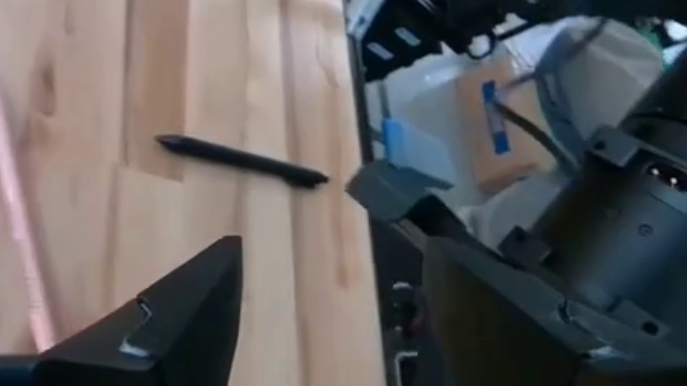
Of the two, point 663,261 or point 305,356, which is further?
point 305,356

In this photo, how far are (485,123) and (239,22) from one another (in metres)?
2.97

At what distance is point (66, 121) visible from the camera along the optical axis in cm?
22.9

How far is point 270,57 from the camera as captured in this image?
37.3cm

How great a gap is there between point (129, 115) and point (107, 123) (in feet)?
0.05

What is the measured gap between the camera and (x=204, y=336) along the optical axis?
0.07 meters

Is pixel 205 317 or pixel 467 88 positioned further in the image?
pixel 467 88

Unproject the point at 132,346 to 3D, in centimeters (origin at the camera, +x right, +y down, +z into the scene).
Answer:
(-2.6, 1.9, 6.0)

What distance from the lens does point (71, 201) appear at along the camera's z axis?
0.728 ft

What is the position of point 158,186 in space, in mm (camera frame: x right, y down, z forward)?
(-102, -4, 263)

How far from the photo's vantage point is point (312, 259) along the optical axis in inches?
13.81

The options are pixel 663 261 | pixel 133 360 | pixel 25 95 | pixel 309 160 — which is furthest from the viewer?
pixel 309 160

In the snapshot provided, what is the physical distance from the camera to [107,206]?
0.24 metres

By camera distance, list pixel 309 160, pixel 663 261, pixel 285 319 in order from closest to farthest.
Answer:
1. pixel 663 261
2. pixel 285 319
3. pixel 309 160

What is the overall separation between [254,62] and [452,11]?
1.347 ft

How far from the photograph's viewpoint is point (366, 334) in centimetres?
37.6

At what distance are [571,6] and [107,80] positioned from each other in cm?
54.5

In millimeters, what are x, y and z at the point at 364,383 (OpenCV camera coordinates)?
(14, 135, 359)

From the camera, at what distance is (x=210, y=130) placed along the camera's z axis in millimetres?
304

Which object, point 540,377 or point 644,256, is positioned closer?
point 540,377

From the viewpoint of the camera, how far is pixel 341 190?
40.1 cm

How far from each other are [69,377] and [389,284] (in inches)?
15.36

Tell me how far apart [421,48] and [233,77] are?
1.343ft
